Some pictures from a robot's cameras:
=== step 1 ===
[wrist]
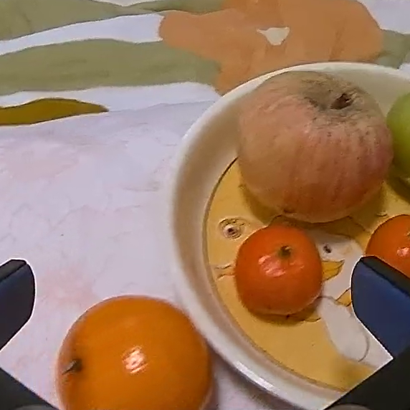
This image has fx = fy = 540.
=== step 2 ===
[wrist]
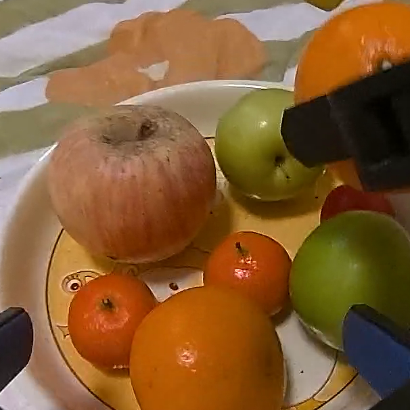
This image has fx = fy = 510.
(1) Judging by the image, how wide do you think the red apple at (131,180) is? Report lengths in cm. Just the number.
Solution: 6.8
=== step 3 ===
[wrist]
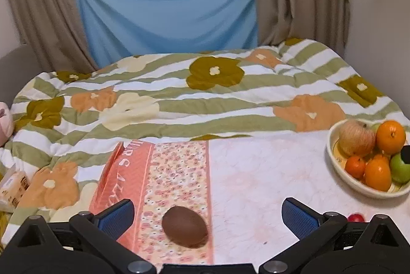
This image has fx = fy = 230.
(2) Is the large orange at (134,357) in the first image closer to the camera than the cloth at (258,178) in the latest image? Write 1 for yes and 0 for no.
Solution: 1
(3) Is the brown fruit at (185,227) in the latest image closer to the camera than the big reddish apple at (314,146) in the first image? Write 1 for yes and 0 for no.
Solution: 0
